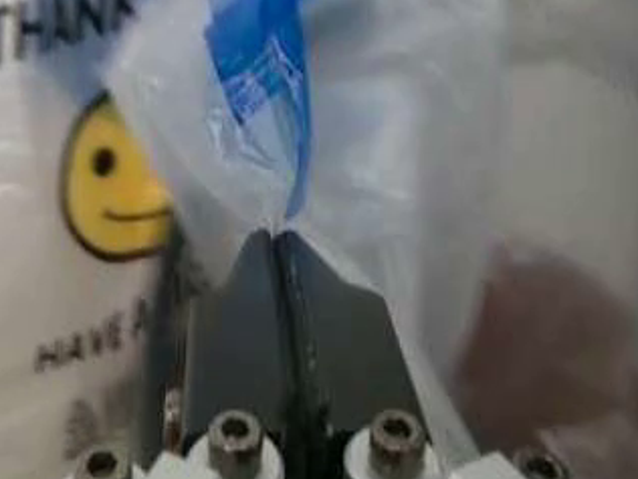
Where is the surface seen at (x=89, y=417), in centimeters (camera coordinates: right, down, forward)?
(-15.3, 9.0, 41.9)

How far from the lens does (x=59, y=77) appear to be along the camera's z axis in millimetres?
377

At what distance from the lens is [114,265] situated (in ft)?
1.354

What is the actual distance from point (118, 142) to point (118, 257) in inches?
2.20

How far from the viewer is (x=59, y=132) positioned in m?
0.382

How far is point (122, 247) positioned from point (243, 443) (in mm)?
348

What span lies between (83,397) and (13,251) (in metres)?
0.087

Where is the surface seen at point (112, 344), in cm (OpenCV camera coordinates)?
(-13.7, 5.2, 41.8)

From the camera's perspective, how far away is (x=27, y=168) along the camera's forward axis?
0.374 meters

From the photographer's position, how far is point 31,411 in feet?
1.314

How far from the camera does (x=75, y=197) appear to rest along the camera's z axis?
39.3 cm

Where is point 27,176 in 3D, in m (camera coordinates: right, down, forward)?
(-0.176, -0.028, 0.375)

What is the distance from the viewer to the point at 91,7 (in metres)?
0.389

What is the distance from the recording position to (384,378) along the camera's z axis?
10.7cm

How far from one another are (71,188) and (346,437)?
0.336m

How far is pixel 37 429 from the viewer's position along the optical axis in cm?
40.4

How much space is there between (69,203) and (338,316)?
31.4cm

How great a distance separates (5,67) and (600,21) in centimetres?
29.9
